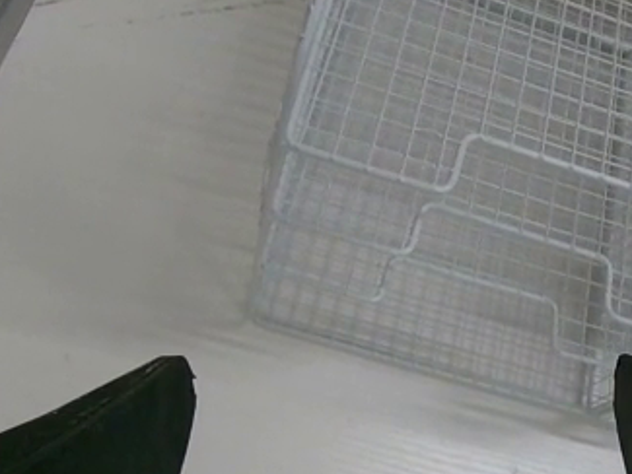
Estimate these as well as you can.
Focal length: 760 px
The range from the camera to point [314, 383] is 18 in.
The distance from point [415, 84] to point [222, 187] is 6 in.
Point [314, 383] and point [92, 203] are 7 in apart.
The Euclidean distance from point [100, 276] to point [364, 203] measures 7 in.
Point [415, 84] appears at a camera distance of 22 in.
